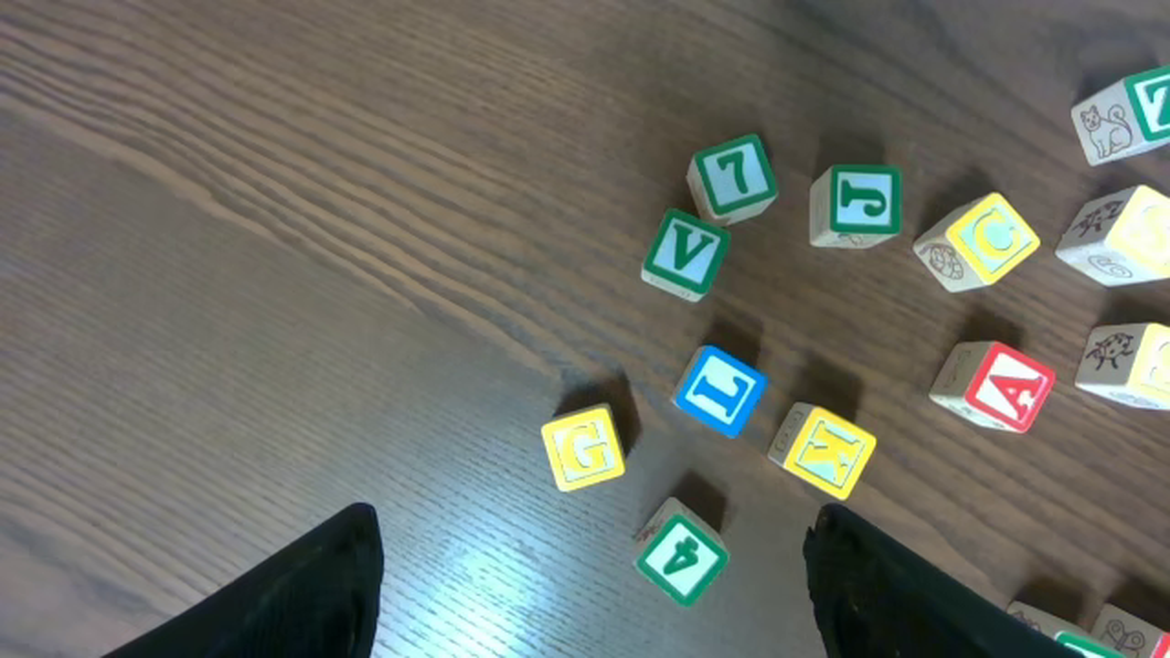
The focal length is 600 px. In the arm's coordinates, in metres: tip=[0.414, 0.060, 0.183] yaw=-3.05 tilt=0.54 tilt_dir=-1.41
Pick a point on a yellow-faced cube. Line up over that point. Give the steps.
Yellow-faced cube: at (582, 446)
Going straight down, the gripper lands at: (599, 440)
Error right in the picture ≈ -0.007 m
Error up in the picture ≈ -0.002 m
Picture right, in the arm's axes = (cos(yaw), sin(yaw)) = (cos(-3.05), sin(-3.05)) = (-0.996, -0.091)
Picture up, in the arm's axes = (-sin(yaw), cos(yaw)) = (0.091, -0.996)
Move = error right × picture right + error up × picture up = -0.007 × (-0.996, -0.091) + (-0.002) × (0.091, -0.996) = (0.007, 0.003) m
New position = tip + move = (0.414, 0.060) + (0.007, 0.003) = (0.421, 0.063) m
Length of the move = √(0.007² + 0.003²) = 0.008 m
Lined up to begin with (within 0.02 m)? 0.008 < 0.02, so yes
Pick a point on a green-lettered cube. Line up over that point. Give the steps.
Green-lettered cube: at (688, 249)
Going straight down, the gripper lands at: (599, 440)
Error right in the picture ≈ 0.038 m
Error up in the picture ≈ 0.083 m
Picture right, in the arm's axes = (cos(yaw), sin(yaw)) = (cos(-3.05), sin(-3.05)) = (-0.996, -0.091)
Picture up, in the arm's axes = (-sin(yaw), cos(yaw)) = (0.091, -0.996)
Move = error right × picture right + error up × picture up = 0.038 × (-0.996, -0.091) + 0.083 × (0.091, -0.996) = (-0.030, -0.086) m
New position = tip + move = (0.414, 0.060) + (-0.030, -0.086) = (0.384, -0.026) m
Length of the move = √((-0.030)² + (-0.086)²) = 0.091 m
Lined up to begin with (within 0.02 m)? 0.091 ≥ 0.02, so no
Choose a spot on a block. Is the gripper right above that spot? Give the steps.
Block: at (993, 384)
Going straight down, the gripper lands at: (599, 440)
Error right in the picture ≈ 0.165 m
Error up in the picture ≈ 0.026 m
Picture right, in the arm's axes = (cos(yaw), sin(yaw)) = (cos(-3.05), sin(-3.05)) = (-0.996, -0.091)
Picture up, in the arm's axes = (-sin(yaw), cos(yaw)) = (0.091, -0.996)
Move = error right × picture right + error up × picture up = 0.165 × (-0.996, -0.091) + 0.026 × (0.091, -0.996) = (-0.162, -0.041) m
New position = tip + move = (0.414, 0.060) + (-0.162, -0.041) = (0.252, 0.019) m
Length of the move = √((-0.162)² + (-0.041)²) = 0.167 m
Lined up (within 0.02 m)? 0.167 ≥ 0.02, so no
